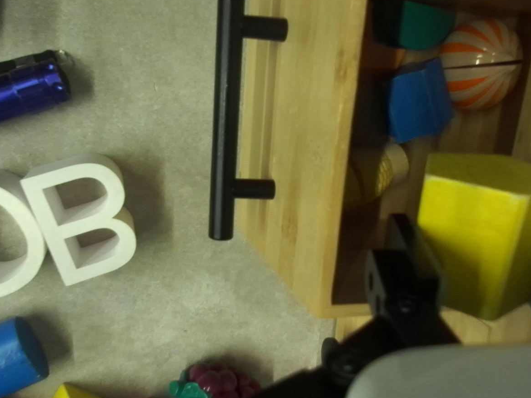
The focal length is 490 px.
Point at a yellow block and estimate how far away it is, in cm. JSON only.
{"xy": [493, 200], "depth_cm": 13.3}
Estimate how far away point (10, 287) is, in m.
0.266
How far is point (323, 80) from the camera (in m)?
0.186
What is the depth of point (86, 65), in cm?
28.2
